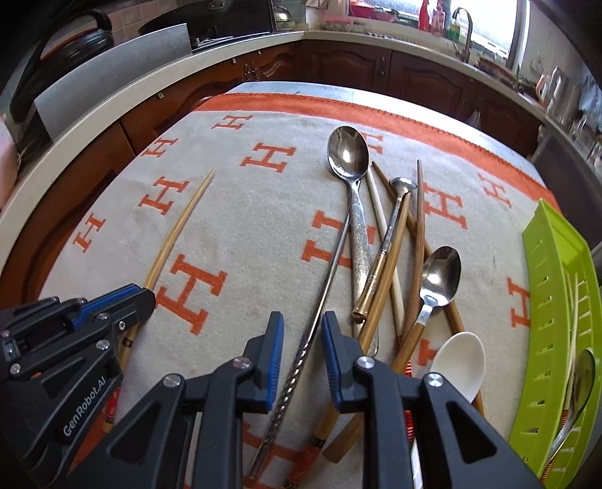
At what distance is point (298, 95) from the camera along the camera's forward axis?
303mm

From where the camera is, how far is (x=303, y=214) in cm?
17.1

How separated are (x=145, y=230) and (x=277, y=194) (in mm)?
123

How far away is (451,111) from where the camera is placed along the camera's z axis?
645 mm

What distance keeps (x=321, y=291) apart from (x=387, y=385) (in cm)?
7.9

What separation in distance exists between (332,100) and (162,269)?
0.331 meters

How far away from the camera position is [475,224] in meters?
0.168

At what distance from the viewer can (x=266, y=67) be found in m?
0.518

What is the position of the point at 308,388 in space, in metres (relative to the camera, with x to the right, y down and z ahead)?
(0.003, 0.070, 0.111)

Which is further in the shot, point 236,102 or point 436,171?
point 236,102

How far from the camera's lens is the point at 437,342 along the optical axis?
120mm

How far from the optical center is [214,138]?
0.240 meters

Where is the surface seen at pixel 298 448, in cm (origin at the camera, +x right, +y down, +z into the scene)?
(-0.2, 10.1, 9.3)

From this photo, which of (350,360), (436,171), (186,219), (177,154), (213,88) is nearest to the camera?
(350,360)

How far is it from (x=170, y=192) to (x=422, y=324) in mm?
233

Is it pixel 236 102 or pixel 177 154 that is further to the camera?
pixel 236 102

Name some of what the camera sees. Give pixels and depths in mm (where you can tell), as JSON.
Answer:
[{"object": "lime green slotted tray", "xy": [557, 301]}, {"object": "white spoon", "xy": [457, 361], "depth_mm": 101}, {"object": "large steel spoon", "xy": [348, 154], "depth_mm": 188}, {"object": "small wood-handled spoon", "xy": [440, 271], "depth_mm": 128}, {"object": "twisted metal chopstick", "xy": [324, 282], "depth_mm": 142}]

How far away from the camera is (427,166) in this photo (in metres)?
0.208
